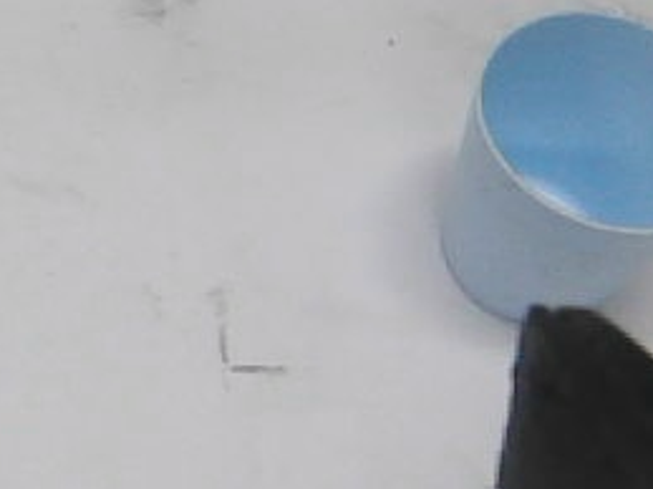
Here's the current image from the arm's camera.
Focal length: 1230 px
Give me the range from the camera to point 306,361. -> 0.392 m
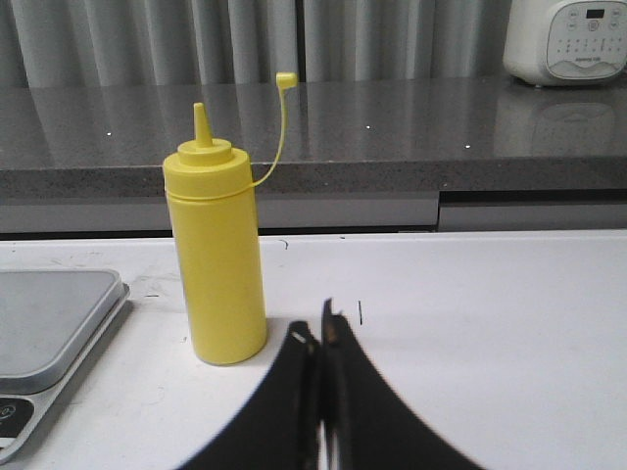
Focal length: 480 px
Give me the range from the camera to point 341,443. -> 0.068 m
